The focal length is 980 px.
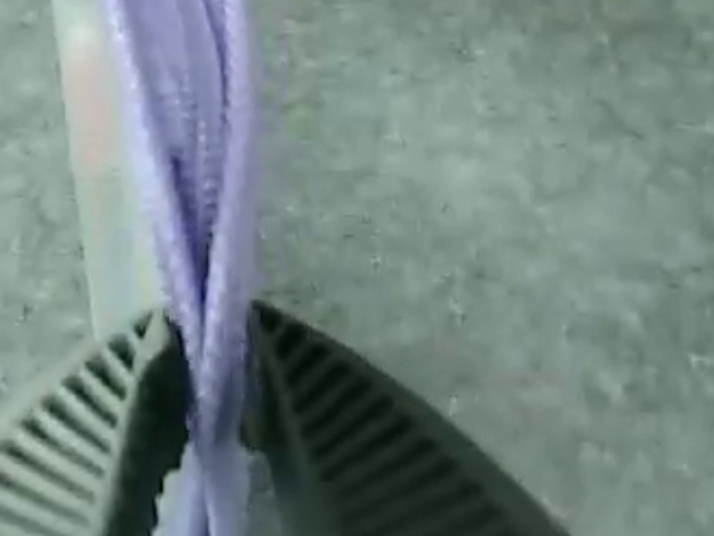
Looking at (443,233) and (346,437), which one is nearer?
(346,437)

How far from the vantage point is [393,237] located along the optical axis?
34.9 centimetres

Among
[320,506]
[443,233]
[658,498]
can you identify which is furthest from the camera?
[443,233]

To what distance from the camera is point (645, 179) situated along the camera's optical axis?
1.227ft

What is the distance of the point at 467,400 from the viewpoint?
1.069 feet

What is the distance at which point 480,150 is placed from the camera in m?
0.37

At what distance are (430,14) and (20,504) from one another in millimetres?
337

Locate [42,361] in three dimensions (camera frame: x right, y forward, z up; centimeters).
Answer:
(-10.1, 31.2, -3.0)

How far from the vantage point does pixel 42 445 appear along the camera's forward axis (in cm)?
9.9

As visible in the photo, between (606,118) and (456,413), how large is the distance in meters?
0.14

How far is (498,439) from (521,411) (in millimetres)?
13

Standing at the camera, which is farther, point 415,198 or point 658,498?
point 415,198

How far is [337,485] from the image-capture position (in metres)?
0.10

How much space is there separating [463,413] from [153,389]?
0.22 metres

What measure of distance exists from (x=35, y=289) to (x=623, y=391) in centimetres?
19.6

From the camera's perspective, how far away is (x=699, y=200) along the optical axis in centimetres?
37.3

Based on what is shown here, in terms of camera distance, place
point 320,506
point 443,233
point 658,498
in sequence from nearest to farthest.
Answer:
point 320,506 < point 658,498 < point 443,233

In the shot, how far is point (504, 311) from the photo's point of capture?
34.2 cm

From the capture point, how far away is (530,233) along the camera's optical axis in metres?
0.36

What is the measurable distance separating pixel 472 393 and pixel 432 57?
13.8cm

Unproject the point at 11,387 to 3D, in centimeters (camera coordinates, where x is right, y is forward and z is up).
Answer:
(-10.8, 30.7, -3.8)

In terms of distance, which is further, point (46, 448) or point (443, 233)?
point (443, 233)

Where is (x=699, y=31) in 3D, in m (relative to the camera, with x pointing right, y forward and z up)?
(0.141, 0.411, 0.098)
